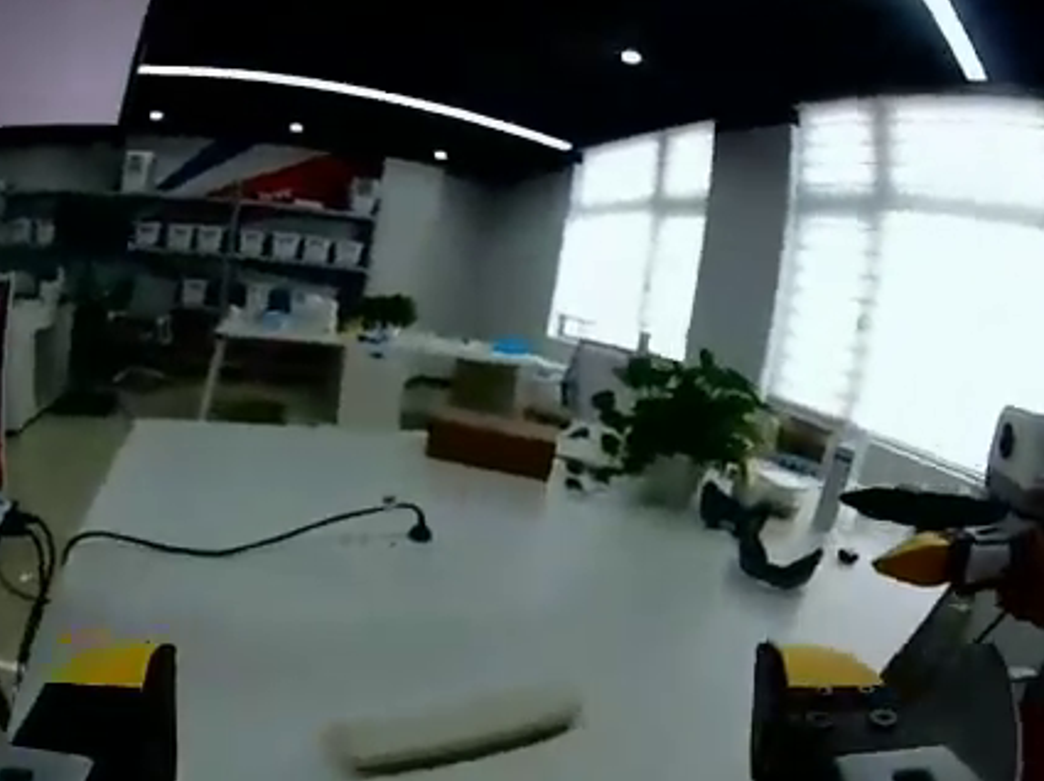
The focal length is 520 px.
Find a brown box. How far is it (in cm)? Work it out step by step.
Pixel: (467, 438)
Edge pixels: (428, 429), (553, 454)
Size in the image = √((553 - 428)² + (454 - 429)²) = 127 px
True size ≈ 29.9 cm
Depth = focal length · true size / size in the image = 520 · 29.9 / 127 = 122.4 cm
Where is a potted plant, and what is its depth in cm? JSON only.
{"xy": [691, 418], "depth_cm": 111.4}
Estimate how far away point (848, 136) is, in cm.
217.0
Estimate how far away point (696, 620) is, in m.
0.674
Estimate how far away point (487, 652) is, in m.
0.556
